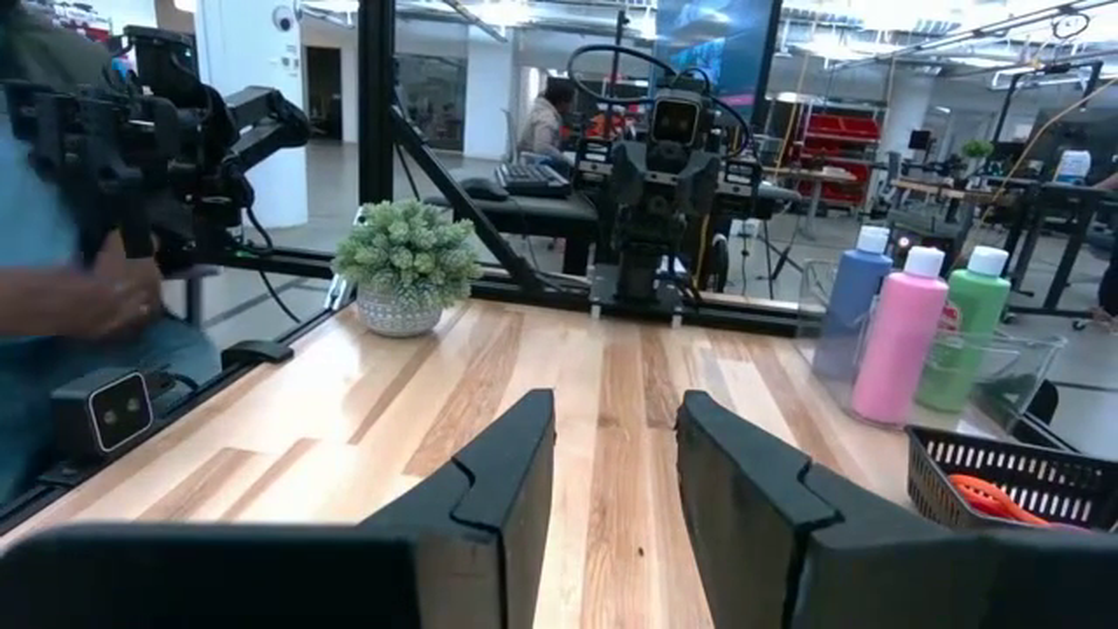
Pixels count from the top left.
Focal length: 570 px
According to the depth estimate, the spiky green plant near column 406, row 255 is 56 cm from the camera.
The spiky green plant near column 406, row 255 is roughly 13 cm across.
